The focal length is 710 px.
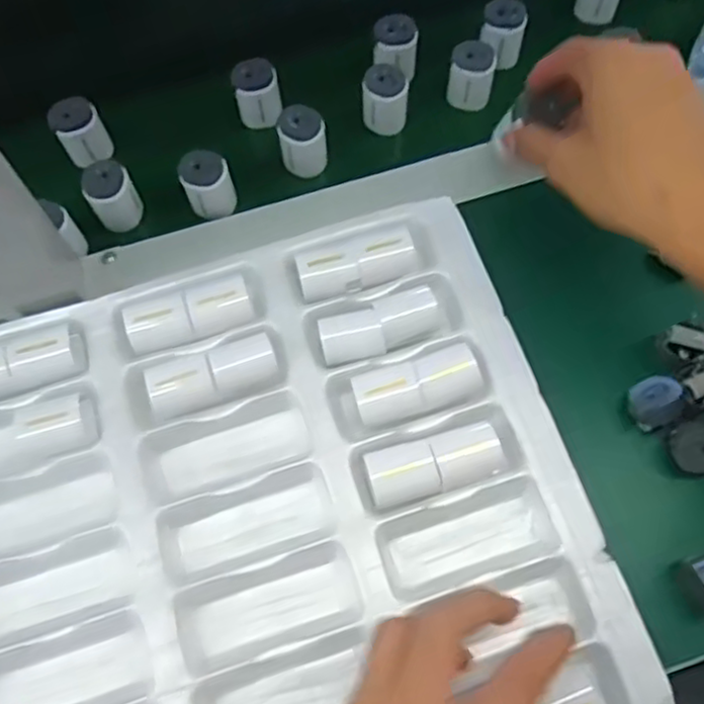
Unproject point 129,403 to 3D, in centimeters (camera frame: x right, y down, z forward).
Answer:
(-12.7, 2.9, 40.4)

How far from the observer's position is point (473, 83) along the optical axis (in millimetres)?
485

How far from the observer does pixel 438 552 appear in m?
0.385

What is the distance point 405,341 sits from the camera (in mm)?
411

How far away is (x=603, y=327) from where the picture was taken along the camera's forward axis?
1.476 ft

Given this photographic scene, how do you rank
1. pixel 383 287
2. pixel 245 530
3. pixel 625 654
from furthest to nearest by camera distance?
pixel 383 287 > pixel 245 530 > pixel 625 654

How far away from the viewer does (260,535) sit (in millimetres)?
387

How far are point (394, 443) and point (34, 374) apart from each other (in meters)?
0.208

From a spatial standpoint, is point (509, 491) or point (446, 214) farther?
point (446, 214)

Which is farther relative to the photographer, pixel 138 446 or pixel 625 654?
pixel 138 446

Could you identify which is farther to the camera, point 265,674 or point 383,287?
point 383,287

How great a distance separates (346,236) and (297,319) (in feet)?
0.198

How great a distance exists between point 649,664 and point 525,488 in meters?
0.102

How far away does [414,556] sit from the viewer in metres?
0.385

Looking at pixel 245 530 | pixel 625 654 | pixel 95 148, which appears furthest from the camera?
pixel 95 148

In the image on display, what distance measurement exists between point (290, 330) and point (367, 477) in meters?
0.098

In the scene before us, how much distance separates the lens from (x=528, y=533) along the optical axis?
38.2cm

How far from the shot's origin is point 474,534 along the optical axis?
1.274ft

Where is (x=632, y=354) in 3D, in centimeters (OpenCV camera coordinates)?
(17.5, 0.2, 44.3)

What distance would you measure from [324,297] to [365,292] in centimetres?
2.7

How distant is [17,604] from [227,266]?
22.1 cm

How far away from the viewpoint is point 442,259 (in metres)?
0.434

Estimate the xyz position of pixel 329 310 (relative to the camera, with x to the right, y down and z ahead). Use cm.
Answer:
(-1.3, -2.5, 41.9)
